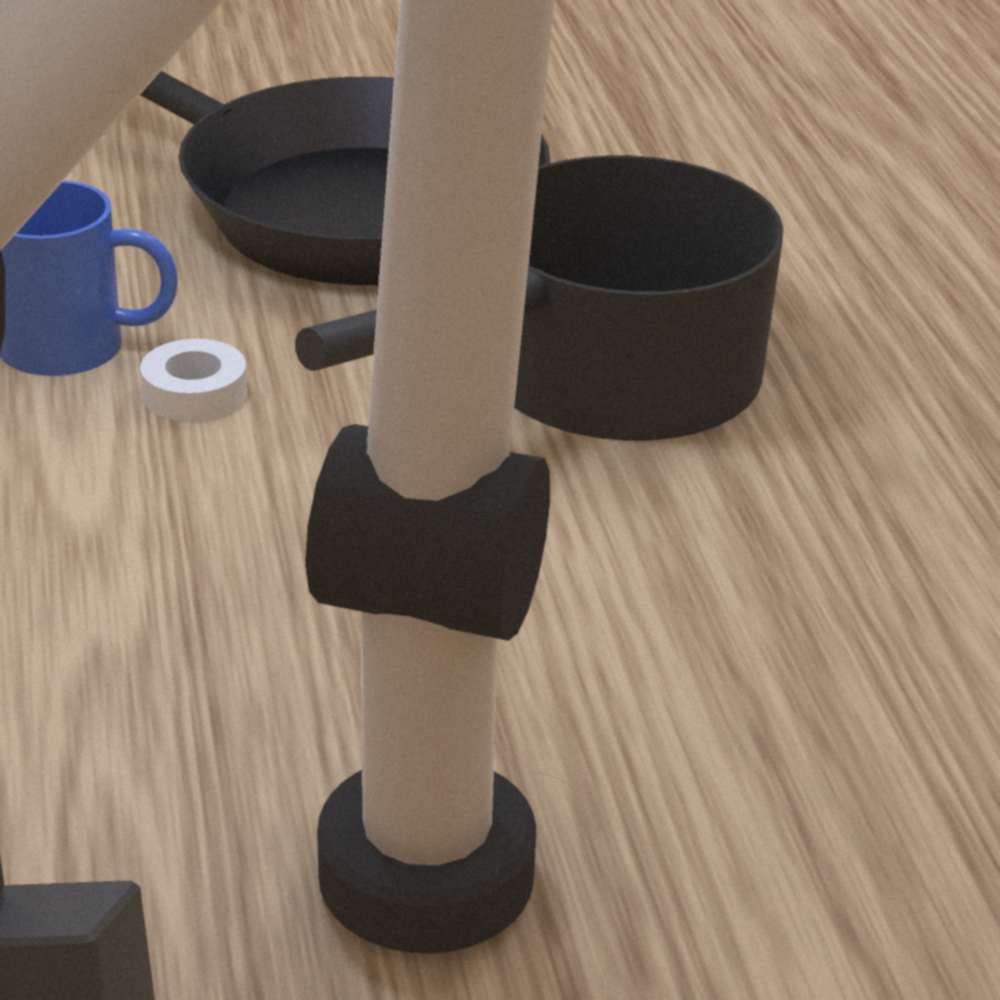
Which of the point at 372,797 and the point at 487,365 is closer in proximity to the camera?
the point at 487,365

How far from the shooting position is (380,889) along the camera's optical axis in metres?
0.887

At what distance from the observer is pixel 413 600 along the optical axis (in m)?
0.812

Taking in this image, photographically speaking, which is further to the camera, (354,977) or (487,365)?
(354,977)

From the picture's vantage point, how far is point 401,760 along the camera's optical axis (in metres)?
0.868

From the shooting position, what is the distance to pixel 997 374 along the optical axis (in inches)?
51.14

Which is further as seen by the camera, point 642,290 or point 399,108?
point 642,290

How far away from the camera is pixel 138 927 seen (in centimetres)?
53.9

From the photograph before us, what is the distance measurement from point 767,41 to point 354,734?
0.873 meters

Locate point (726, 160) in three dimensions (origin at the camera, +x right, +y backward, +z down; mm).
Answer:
(158, -1527, -236)

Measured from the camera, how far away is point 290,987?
88.7 centimetres

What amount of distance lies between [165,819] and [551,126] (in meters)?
0.747

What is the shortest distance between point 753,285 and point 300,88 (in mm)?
442

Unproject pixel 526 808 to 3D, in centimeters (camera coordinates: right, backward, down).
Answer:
(1.1, -92.8, 13.0)

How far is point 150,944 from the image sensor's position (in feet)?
2.966

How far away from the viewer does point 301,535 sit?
114.5 cm

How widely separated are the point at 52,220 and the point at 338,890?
541 mm
